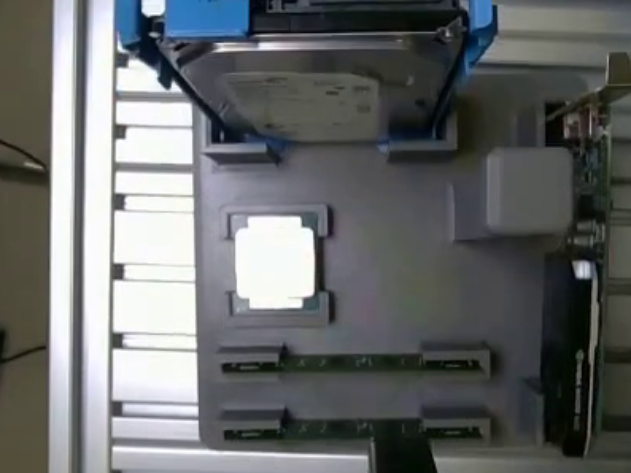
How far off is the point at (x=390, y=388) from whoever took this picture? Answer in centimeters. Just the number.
34.1
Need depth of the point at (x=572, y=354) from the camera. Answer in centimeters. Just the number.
26.7
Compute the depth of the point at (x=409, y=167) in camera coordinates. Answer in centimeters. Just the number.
34.4
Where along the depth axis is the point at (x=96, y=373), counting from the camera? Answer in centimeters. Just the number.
36.1
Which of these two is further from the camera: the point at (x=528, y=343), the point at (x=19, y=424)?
point at (x=19, y=424)
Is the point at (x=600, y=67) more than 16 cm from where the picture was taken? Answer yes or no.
Yes
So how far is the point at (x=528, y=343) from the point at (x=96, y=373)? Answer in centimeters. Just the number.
24.5
